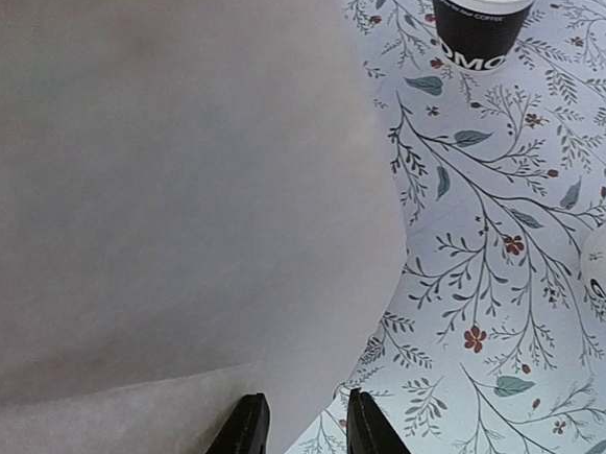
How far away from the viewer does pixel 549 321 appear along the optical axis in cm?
21.5

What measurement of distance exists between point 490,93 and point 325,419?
0.978 ft

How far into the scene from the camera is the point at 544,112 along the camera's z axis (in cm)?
24.0

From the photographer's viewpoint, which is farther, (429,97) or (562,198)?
(429,97)

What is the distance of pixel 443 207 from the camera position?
0.837 feet

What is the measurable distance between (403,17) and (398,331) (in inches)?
11.12

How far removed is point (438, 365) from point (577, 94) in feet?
0.849

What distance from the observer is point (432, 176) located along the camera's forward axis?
0.858 feet

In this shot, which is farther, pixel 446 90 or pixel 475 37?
pixel 446 90

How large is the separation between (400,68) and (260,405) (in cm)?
28.8

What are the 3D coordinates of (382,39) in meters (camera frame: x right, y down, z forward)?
(0.074, -0.174, 0.294)

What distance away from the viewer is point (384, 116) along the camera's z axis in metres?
0.281

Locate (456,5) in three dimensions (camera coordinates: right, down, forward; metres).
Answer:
(0.100, -0.143, 0.186)

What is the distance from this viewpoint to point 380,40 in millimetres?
295

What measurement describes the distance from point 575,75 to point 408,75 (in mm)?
160

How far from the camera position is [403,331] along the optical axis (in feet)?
0.815

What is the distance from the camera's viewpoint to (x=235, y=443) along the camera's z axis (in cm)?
6.8

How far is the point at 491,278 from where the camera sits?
0.773 ft

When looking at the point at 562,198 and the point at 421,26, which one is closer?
the point at 562,198

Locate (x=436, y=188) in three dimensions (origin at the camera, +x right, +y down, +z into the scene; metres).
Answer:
(0.102, -0.030, 0.259)
